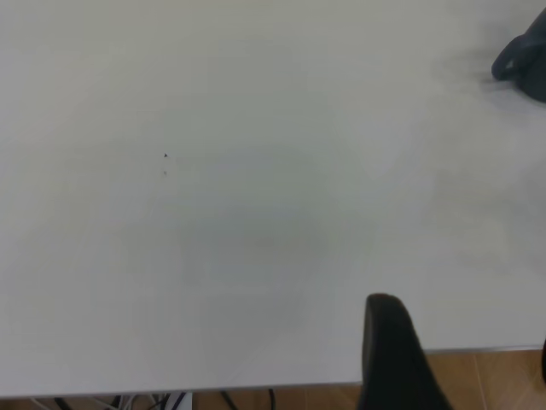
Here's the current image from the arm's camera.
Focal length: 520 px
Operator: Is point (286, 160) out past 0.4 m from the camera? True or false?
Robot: True
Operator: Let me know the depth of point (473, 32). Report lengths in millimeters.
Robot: The depth is 628 mm.
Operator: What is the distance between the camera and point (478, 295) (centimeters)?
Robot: 48.3 cm, roughly.
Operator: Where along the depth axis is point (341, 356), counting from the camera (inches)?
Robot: The depth is 18.0 in.
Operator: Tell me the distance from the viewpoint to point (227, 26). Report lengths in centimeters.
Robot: It's roughly 63.2 cm from the lens.
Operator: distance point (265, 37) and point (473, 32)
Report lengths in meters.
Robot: My estimate is 0.246 m.
